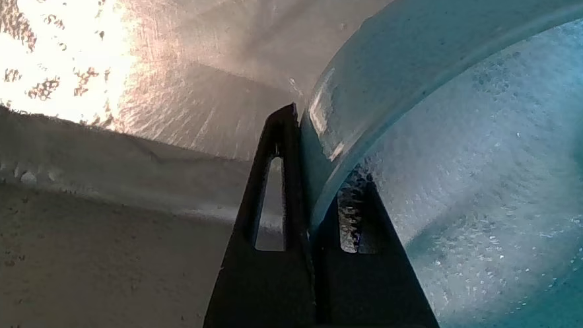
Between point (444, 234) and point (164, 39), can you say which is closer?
point (444, 234)

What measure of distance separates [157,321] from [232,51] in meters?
0.174

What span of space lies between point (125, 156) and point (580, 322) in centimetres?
26.5

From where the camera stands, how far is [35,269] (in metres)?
0.236

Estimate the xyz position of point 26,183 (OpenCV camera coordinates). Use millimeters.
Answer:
(-179, 13, 277)

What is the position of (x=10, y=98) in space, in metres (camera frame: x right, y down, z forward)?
(-0.178, -0.042, 0.257)

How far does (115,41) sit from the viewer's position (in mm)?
259

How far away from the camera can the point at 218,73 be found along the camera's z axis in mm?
291

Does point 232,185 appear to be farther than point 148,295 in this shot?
Yes

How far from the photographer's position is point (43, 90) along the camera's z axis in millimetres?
261

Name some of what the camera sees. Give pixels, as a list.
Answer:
- bowl (500, 162)

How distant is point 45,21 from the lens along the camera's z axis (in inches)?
9.49

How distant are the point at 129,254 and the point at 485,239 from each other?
20.2cm

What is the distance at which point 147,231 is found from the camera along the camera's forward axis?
28.9cm

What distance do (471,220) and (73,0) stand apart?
0.242m

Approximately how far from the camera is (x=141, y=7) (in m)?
0.253

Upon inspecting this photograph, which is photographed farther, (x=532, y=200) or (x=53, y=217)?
(x=53, y=217)

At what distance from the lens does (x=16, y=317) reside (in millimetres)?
212
